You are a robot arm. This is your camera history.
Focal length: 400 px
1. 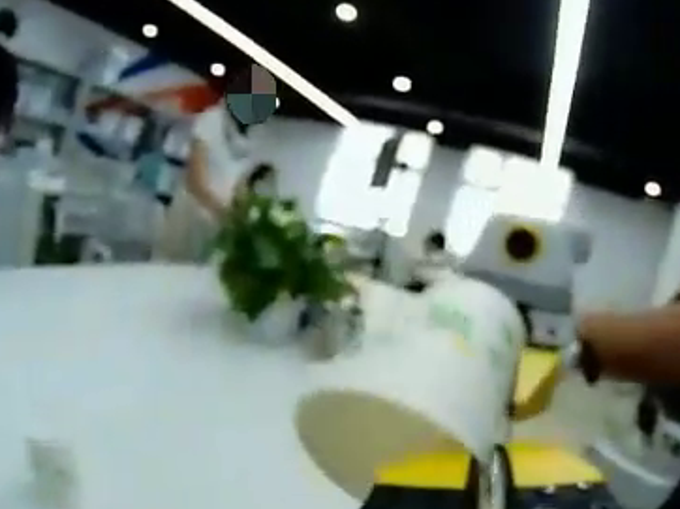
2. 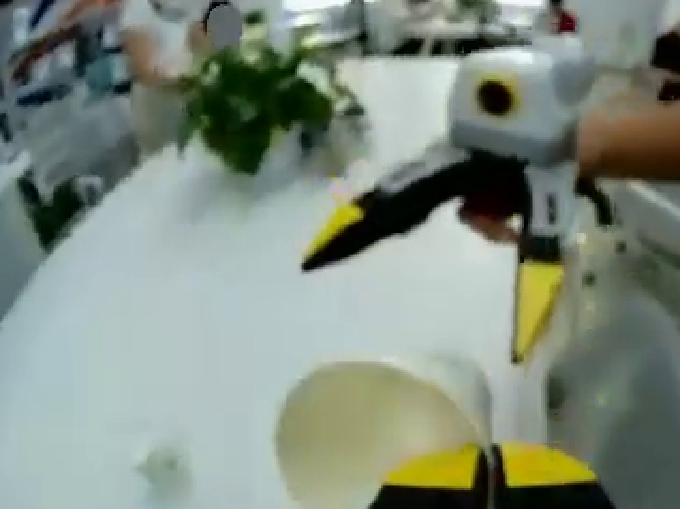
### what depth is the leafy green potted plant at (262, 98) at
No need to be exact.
0.7 m

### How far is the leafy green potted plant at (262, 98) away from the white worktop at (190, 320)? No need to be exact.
0.4 m

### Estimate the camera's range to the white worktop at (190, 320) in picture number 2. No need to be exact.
0.6 m

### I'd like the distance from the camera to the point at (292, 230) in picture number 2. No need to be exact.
0.7 m

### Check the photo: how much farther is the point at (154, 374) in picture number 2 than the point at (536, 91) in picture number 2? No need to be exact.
0.3 m

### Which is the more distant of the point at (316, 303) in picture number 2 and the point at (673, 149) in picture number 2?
the point at (316, 303) in picture number 2

